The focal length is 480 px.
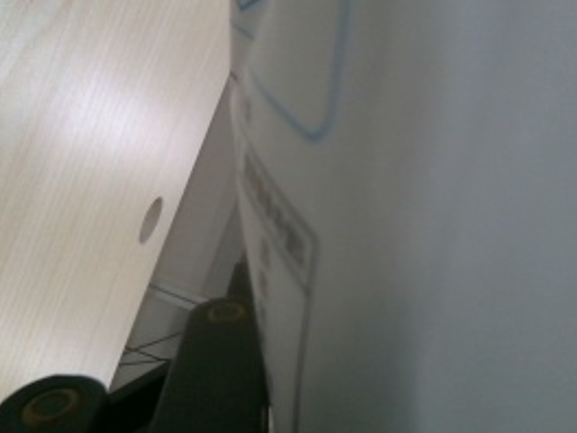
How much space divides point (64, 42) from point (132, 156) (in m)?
0.14

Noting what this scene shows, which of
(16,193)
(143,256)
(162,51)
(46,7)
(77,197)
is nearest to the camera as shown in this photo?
(46,7)

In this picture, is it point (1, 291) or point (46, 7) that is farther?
point (1, 291)

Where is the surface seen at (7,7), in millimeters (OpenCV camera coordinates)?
(-105, -78, 178)

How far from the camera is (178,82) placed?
39.5cm

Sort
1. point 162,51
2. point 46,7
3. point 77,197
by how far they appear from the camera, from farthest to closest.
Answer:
1. point 162,51
2. point 77,197
3. point 46,7

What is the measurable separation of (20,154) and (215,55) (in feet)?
0.93

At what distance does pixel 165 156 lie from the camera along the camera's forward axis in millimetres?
434

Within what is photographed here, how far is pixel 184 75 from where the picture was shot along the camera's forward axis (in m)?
0.41

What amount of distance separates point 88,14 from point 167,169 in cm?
23.1

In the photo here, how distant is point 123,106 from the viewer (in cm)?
31.0

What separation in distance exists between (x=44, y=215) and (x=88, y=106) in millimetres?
65

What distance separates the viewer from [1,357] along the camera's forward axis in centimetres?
27.7

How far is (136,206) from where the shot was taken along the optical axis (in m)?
0.41

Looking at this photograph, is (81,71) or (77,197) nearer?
(81,71)

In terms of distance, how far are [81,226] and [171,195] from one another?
19.3 cm

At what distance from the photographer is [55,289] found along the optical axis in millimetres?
312

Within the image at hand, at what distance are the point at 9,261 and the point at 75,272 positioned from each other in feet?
0.29

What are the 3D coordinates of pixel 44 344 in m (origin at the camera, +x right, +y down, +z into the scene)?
(-0.166, 0.087, 0.331)

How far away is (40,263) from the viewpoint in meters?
0.28

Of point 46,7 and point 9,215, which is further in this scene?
point 9,215

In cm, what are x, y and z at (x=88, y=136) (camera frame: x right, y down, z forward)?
(-11.5, -4.6, 27.8)

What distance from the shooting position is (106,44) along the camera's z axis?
10.19 inches
